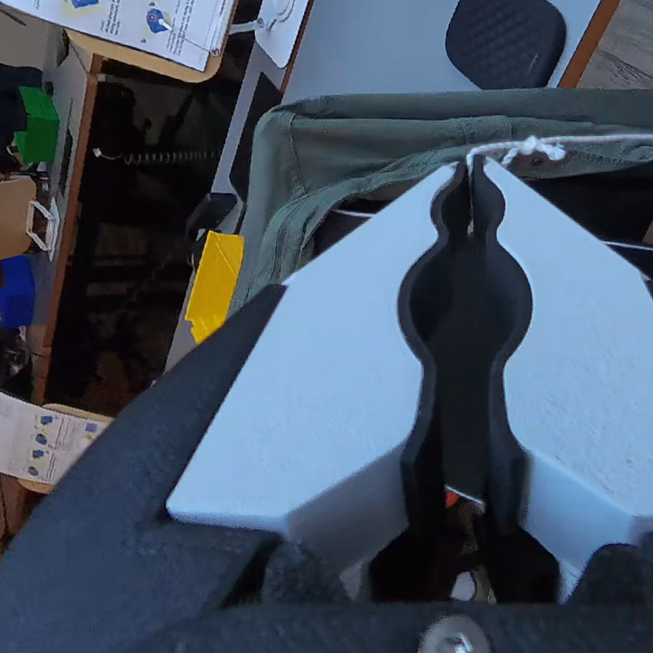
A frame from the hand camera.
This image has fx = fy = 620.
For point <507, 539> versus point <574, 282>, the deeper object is point <507, 539>.
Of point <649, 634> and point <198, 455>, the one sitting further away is point <198, 455>.
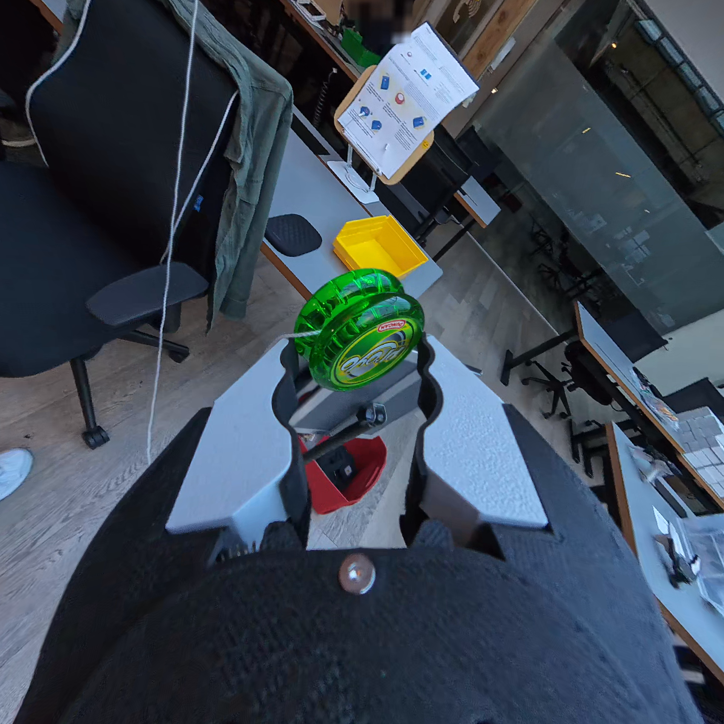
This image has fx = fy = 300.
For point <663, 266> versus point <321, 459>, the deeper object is point <663, 266>.
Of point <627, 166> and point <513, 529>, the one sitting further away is point <627, 166>.
